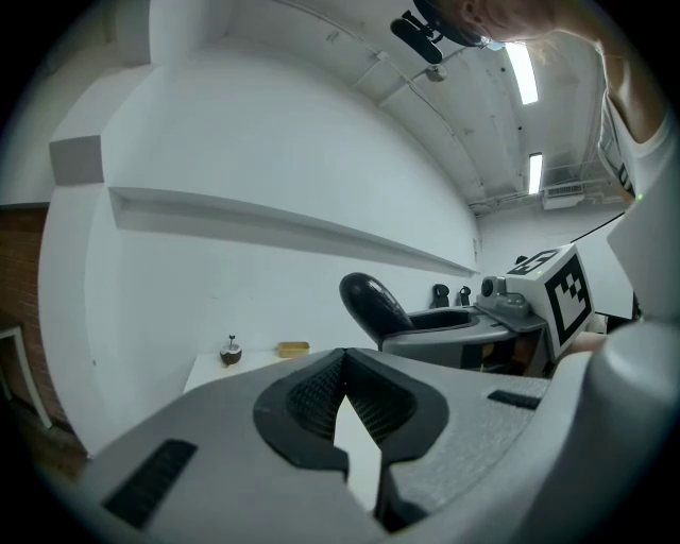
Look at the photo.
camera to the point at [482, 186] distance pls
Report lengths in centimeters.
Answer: 238.6 cm
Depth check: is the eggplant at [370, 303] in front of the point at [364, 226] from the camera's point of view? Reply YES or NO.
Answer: YES
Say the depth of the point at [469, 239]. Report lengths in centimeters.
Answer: 288.9 cm
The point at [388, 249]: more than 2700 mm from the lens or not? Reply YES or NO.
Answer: NO
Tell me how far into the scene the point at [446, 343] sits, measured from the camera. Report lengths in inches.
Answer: 3.5 in
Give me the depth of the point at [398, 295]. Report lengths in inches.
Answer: 60.0 in
